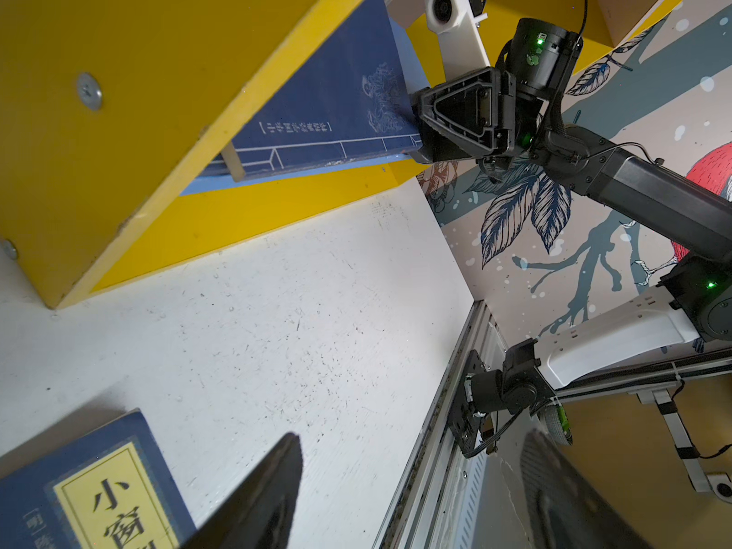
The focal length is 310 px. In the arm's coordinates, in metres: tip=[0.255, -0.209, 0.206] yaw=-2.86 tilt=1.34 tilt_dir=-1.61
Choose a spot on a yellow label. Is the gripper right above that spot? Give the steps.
Yellow label: at (112, 508)
Where the gripper would land: (159, 498)
Offset right in the image: about -0.018 m
Offset up in the image: about -0.005 m
Image right, in the arm's axes = (cos(yaw), sin(yaw)) = (cos(-2.86), sin(-2.86)) = (-0.961, -0.278)
Image up, in the arm's axes = (-sin(yaw), cos(yaw)) = (0.278, -0.961)
Move = offset right * image right + offset up * image up = -0.018 * (-0.961, -0.278) + (-0.005) * (0.278, -0.961) = (0.016, 0.010) m
Goal = tip + move = (0.255, -0.209) + (0.016, 0.010) = (0.271, -0.199) m
Length of the move = sqrt(0.016^2 + 0.010^2) = 0.019 m
Lined up (within 0.02 m)? 0.019 < 0.02, so yes
